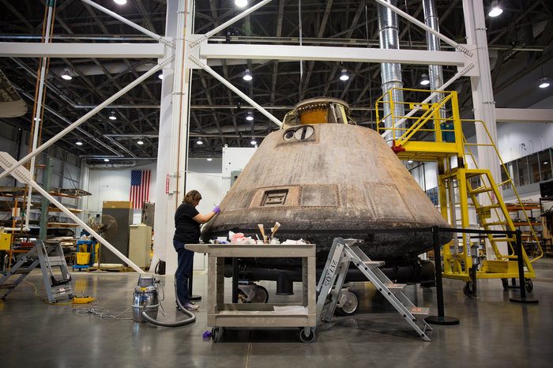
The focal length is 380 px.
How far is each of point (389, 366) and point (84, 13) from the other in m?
15.1

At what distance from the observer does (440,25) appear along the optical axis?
14.9 meters

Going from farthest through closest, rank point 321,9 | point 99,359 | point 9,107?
point 321,9 > point 9,107 > point 99,359

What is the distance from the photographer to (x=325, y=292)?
372 centimetres

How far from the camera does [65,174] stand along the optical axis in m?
27.9

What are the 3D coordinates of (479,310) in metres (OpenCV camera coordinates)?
(2.65, 1.66, 4.96)

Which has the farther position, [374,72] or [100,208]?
[100,208]

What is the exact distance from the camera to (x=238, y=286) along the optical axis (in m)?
4.97

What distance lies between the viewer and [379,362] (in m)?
2.77

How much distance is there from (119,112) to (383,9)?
15.3 m

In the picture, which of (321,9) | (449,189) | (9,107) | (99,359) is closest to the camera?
(99,359)

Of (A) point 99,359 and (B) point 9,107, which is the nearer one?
(A) point 99,359

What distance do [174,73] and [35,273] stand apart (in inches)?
256

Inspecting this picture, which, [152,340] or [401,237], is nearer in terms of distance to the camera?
[152,340]

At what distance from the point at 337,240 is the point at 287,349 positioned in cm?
114

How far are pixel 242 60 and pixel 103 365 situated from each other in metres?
13.6

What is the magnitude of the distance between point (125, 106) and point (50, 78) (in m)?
3.21

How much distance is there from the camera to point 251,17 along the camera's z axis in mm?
14000

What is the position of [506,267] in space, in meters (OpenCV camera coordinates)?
(4.04, 1.46, 6.66)

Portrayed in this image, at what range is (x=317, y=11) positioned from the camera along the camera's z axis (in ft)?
43.2

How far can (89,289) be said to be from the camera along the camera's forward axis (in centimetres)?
703

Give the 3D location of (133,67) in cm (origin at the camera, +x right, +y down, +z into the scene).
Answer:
(-563, -458, 1492)

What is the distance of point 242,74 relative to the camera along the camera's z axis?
15.5m
